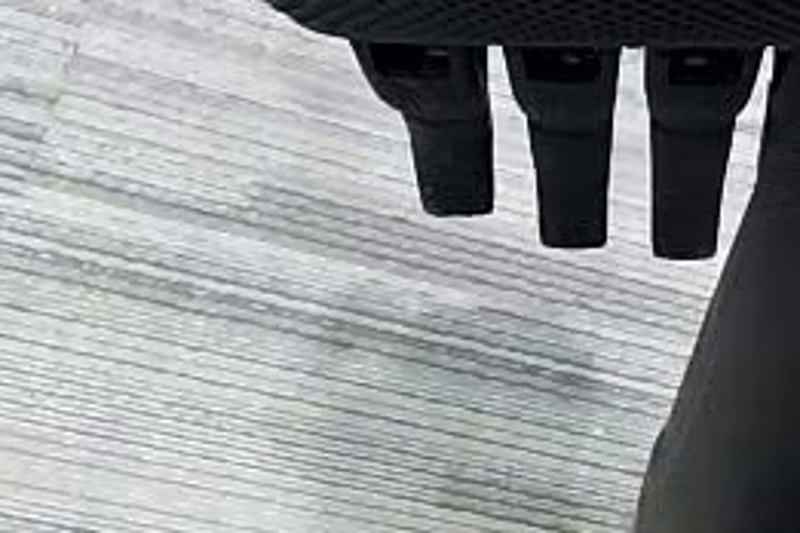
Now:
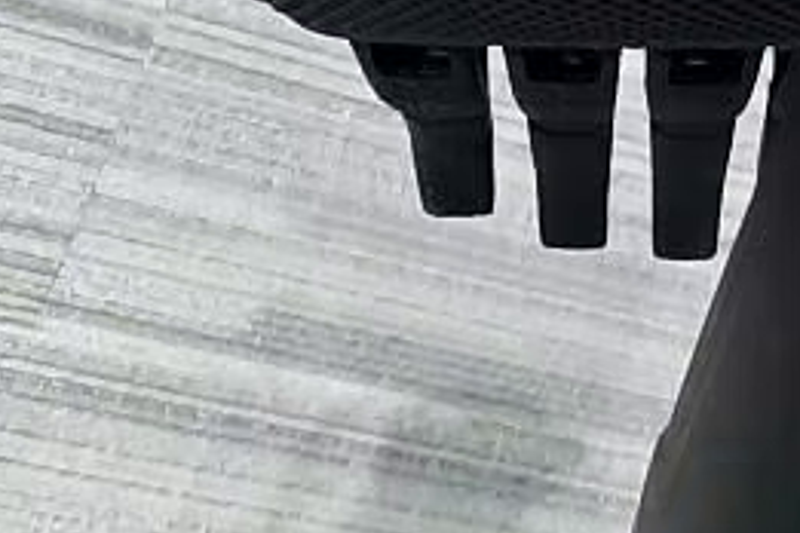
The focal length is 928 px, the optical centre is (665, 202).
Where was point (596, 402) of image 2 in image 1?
[613, 293]
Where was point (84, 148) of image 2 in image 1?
[65, 5]
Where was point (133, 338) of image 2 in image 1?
[124, 210]
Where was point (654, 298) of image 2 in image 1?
hidden
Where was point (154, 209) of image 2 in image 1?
[142, 74]
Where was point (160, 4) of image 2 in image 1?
out of view
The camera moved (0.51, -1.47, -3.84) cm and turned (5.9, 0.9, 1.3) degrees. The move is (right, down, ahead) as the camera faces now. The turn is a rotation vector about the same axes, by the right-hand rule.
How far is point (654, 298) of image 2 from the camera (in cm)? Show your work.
In image 1: hidden, so can't triangulate
Depth by eye ≈ 59.0 cm
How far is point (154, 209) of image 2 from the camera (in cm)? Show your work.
In image 1: (142, 74)
Lens distortion: small
Corrected for the turn = (142, 74) rotated by (-5.9, -0.9, -1.3) degrees = (125, 182)
Disparity in x = 125 − 154 = -29 px
Pixels from centre = 125 − 665 = -540 px
Depth = (focal length × move right − pixels from centre × move ahead) ÷ disparity = (928 × 0.51 − (-540) × (-3.84)) ÷ (-29) = (473.28 − 2073.6) ÷ (-29) = -1600.32 ÷ (-29) = 55.2 cm
